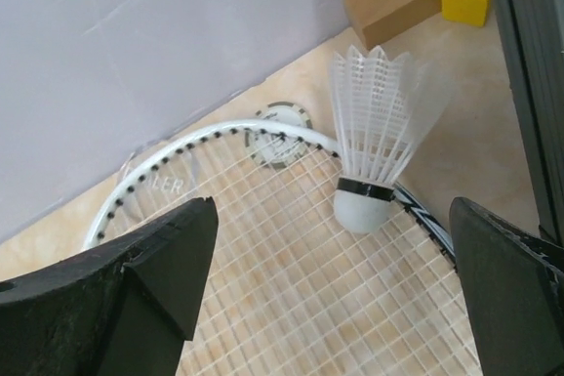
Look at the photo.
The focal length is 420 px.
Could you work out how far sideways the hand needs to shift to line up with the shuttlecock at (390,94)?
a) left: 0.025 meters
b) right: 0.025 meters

b

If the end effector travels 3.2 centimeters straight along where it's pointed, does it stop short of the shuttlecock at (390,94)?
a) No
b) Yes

b

